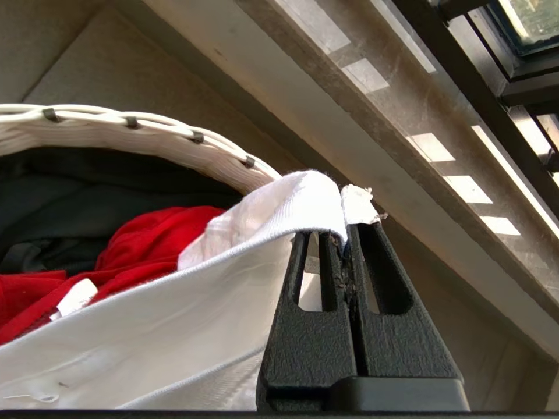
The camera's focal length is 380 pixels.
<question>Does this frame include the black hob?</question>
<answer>no</answer>
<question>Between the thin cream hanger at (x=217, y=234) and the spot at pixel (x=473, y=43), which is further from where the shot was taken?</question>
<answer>not visible</answer>
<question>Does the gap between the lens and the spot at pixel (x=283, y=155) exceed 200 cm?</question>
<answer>no</answer>
